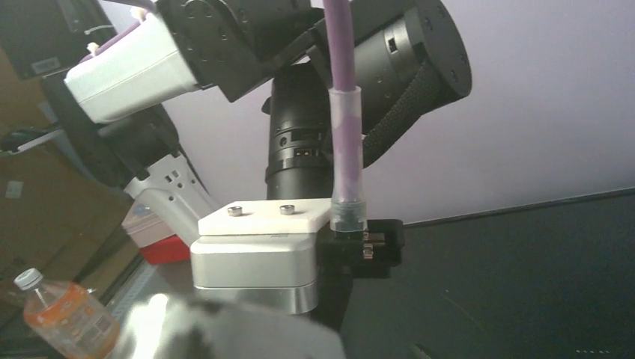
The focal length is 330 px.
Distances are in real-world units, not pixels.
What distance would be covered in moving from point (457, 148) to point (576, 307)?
0.31 m

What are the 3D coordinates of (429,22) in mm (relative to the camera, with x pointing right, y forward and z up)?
(52, 143, 70)

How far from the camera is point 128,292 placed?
753 millimetres

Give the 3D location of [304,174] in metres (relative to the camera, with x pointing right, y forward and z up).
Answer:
(-0.005, 0.174, 0.003)

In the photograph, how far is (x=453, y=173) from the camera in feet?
2.10

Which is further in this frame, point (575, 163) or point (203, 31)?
point (575, 163)

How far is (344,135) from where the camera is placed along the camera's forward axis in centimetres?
10.5

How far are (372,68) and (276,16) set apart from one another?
0.07m

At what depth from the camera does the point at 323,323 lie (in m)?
0.16

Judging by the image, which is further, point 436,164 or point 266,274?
point 436,164

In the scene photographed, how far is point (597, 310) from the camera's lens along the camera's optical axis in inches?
15.64

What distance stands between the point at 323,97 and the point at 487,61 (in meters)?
0.46

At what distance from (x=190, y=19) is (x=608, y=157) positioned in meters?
0.72

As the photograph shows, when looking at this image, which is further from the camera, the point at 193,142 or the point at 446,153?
the point at 193,142

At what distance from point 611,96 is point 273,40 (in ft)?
2.02

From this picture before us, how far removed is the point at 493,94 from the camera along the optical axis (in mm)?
553

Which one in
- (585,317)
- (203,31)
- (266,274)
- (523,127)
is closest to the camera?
(266,274)

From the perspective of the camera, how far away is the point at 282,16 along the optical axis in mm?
185

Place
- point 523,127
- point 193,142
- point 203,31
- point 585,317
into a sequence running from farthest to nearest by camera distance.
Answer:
point 193,142 > point 523,127 > point 585,317 > point 203,31

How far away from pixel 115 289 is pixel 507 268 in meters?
0.84

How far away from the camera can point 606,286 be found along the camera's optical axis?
16.47 inches

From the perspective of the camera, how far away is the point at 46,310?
539mm

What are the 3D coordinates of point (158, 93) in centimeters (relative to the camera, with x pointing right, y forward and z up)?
(-11.8, 24.5, 6.7)
